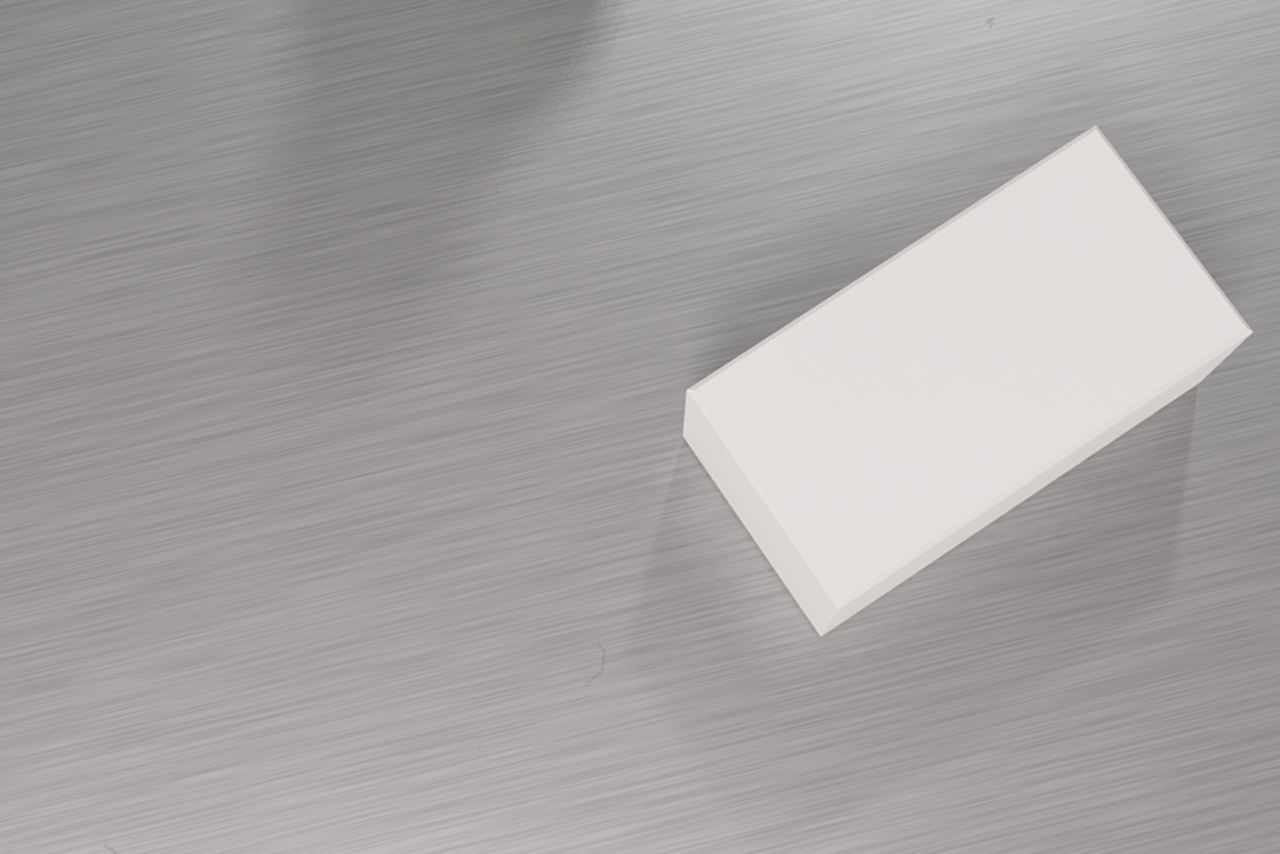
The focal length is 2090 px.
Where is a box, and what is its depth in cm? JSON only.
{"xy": [959, 378], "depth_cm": 30.5}
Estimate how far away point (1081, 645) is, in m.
0.329
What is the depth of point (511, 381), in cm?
33.9
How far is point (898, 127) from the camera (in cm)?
34.8
